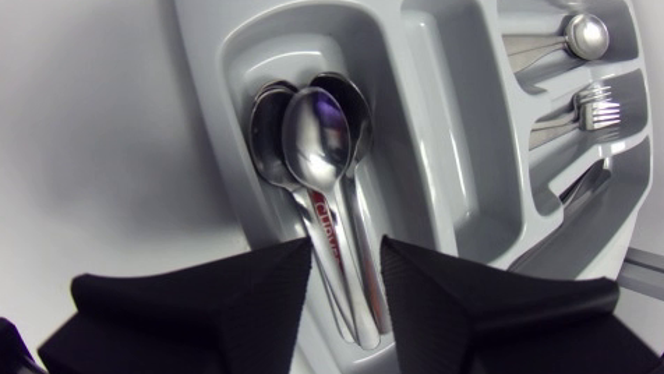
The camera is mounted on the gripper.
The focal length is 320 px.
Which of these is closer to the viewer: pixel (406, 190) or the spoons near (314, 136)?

The spoons near (314, 136).

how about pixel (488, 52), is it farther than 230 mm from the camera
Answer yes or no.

No

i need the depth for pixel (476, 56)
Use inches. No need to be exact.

I'd say 5 in.

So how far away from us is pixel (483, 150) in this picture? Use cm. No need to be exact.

Approximately 14 cm.

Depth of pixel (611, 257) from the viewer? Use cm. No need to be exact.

It's 30 cm away.

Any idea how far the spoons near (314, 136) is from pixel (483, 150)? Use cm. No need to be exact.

About 9 cm.

